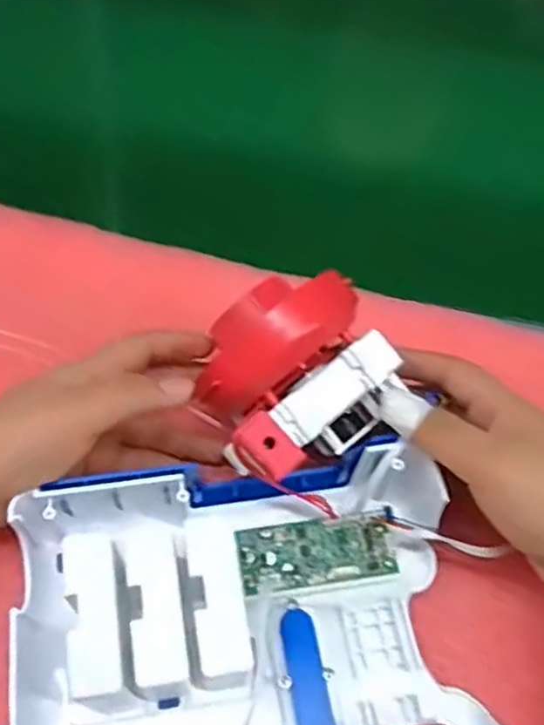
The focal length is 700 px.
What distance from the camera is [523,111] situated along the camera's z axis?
96.0 cm

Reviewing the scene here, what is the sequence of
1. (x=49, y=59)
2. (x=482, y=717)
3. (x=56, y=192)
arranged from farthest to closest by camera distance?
1. (x=56, y=192)
2. (x=49, y=59)
3. (x=482, y=717)

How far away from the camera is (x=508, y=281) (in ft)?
3.337

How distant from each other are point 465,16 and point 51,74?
0.533 metres

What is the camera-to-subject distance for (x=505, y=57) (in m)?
0.939

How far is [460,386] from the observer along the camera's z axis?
329mm

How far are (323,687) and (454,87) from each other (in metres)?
0.872

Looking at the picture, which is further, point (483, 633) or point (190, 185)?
point (190, 185)

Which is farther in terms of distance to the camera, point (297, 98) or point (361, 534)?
point (297, 98)

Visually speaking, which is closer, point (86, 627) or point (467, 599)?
point (86, 627)

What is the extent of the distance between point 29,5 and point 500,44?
1.948 feet

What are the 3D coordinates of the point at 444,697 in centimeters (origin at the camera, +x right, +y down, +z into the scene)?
(7.0, 13.8, 29.5)

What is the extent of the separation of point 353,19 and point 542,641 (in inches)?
32.60

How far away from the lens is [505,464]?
299 millimetres

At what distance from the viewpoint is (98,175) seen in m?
0.873

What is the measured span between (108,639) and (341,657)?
10.1 centimetres

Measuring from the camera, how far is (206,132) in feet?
3.062

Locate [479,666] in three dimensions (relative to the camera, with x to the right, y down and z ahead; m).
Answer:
(0.093, 0.137, 0.323)

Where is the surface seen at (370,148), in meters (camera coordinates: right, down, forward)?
(0.137, -0.303, 1.003)

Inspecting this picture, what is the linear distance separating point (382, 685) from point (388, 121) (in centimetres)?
84.7

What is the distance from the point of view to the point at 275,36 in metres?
0.910

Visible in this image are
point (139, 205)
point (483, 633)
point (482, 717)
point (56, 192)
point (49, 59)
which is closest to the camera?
point (482, 717)

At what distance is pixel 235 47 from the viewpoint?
0.898 meters
